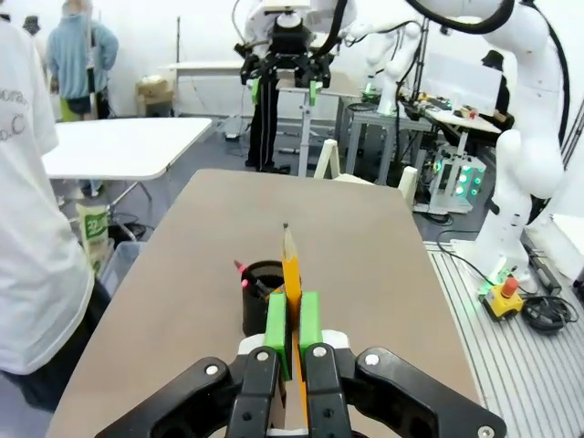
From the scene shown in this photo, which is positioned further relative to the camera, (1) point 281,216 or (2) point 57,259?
(1) point 281,216

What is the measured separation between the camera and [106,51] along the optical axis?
1981 mm

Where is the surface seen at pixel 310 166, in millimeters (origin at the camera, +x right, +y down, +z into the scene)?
(161, -568, 3180)

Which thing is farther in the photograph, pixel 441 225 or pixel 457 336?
pixel 441 225

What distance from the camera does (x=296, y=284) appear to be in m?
0.140

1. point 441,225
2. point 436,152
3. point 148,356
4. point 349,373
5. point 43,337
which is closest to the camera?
point 349,373

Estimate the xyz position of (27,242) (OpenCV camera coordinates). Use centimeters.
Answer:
(-45.7, 3.0, 43.6)

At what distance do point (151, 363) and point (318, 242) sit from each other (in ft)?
1.354

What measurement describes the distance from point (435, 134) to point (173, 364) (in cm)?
294.0

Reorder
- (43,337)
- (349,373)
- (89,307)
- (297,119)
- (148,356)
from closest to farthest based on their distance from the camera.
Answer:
(349,373) < (148,356) < (43,337) < (89,307) < (297,119)

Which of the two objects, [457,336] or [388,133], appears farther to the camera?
[388,133]

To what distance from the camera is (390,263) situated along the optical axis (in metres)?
0.654

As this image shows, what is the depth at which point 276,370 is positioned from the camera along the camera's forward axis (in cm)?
10.0

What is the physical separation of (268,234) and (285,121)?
3.684m

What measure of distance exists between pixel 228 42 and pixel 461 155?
9.754ft

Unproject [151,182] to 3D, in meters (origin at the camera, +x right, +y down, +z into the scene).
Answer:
(-1.295, -0.388, 2.790)

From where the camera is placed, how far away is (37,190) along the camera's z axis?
0.465 metres

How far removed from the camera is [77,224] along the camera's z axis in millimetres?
2094

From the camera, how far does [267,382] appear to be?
9.3 cm

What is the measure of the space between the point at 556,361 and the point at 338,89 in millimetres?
2280

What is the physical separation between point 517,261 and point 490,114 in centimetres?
190.2

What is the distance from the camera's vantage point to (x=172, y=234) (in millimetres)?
676

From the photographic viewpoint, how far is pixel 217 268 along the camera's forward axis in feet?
1.987
